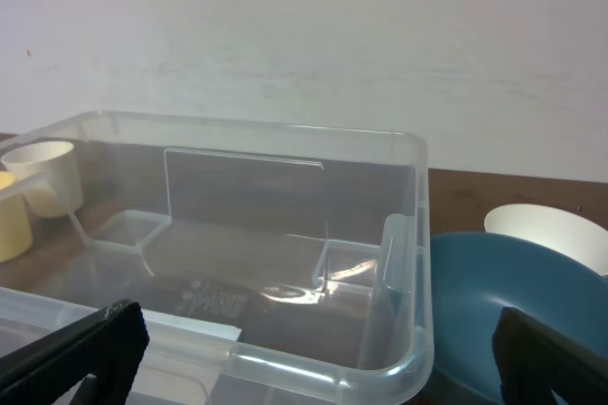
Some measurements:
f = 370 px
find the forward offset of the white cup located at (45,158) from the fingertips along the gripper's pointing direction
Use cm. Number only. 28.8
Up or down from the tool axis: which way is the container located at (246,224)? down
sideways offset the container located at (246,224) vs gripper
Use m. 0.083 to the left
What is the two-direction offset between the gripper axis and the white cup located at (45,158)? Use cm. 28.2 to the left / 4.5 down
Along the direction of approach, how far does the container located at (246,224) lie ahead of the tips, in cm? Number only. 31.2
